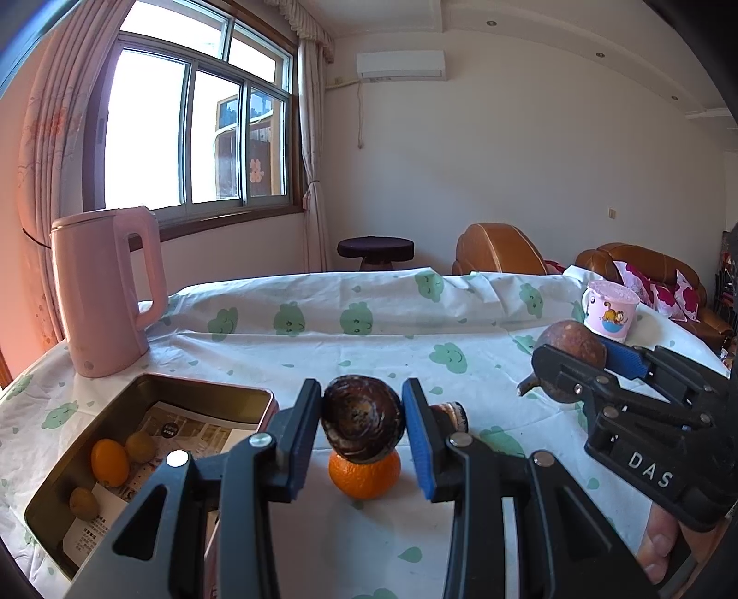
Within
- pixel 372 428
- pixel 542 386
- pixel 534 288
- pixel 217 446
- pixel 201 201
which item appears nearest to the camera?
pixel 372 428

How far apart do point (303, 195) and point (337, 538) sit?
239.7 cm

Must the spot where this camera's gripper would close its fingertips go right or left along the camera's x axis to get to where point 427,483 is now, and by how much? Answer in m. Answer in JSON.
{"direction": "right", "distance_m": 0.019}

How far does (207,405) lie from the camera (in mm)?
212

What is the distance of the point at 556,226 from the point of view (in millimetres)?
2039

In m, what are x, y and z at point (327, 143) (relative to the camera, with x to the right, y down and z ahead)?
(-0.306, -1.592, 2.245)

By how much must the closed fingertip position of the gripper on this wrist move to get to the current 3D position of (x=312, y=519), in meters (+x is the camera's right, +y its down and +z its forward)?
(-0.030, 0.095, 0.013)

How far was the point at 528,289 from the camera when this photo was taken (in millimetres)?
408

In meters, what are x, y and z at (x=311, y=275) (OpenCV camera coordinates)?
(-0.075, -0.061, 0.422)

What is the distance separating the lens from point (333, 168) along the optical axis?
233.1 cm

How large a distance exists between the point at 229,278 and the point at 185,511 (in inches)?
64.45

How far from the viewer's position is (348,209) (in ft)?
8.035

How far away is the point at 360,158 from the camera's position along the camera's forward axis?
7.384ft

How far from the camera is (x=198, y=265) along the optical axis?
4.082ft

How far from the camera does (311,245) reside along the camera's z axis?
2313mm

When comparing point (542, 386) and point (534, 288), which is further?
point (534, 288)

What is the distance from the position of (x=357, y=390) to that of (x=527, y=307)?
38.2cm

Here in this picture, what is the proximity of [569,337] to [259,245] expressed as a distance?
186.3 centimetres

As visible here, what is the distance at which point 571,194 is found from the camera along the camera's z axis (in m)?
1.874

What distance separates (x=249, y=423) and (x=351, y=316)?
205mm

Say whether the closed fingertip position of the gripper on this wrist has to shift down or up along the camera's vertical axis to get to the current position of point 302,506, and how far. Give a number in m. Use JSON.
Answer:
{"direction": "down", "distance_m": 0.091}

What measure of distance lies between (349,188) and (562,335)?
254.0 cm

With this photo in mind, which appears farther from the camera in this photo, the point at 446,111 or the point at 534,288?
the point at 446,111

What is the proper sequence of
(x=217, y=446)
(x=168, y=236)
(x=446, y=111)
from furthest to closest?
1. (x=446, y=111)
2. (x=168, y=236)
3. (x=217, y=446)

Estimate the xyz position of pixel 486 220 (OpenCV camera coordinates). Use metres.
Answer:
(1.105, -0.840, 2.211)

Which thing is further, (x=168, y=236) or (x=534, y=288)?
(x=168, y=236)

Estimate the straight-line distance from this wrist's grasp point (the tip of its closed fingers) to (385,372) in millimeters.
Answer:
168
